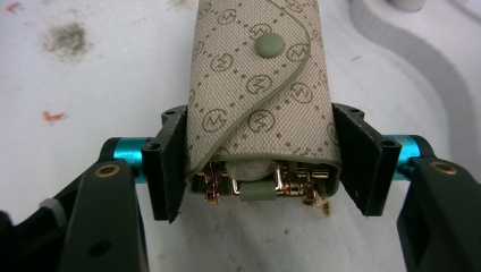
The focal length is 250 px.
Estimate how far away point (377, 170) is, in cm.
7.2
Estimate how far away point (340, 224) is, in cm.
10.7
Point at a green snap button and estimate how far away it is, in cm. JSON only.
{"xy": [269, 44], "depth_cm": 8.9}
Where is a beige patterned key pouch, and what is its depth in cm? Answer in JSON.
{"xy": [258, 85], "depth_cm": 8.6}
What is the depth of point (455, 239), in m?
0.048
